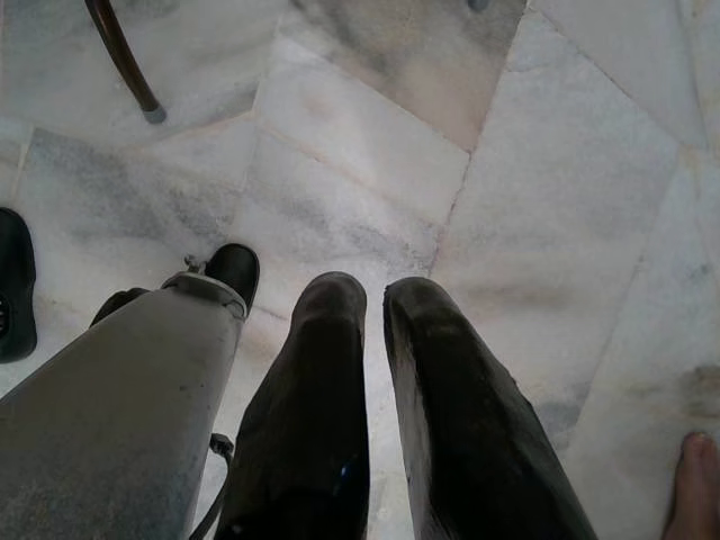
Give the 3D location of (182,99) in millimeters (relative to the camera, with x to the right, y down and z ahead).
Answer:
(-235, -222, 599)

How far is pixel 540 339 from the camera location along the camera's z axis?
0.71 m

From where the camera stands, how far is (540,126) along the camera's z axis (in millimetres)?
674

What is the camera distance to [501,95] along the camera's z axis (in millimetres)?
659

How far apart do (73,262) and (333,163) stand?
1.241 ft

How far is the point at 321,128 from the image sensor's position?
62.8cm

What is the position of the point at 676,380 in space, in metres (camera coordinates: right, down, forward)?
(0.549, 0.199, 0.768)

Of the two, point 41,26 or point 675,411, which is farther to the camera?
point 675,411

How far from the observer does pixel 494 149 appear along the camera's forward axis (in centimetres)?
66.7

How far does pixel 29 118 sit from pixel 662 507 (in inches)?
47.35

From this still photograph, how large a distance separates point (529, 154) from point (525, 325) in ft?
0.86

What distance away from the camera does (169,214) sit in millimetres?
613

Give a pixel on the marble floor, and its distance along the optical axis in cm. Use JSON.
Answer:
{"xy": [563, 204], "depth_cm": 69.3}

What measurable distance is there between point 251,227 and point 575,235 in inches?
19.51

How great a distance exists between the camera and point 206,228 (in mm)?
622

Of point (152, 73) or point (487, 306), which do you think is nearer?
point (152, 73)

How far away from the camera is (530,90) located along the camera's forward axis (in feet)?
2.18

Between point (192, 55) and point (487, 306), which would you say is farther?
point (487, 306)
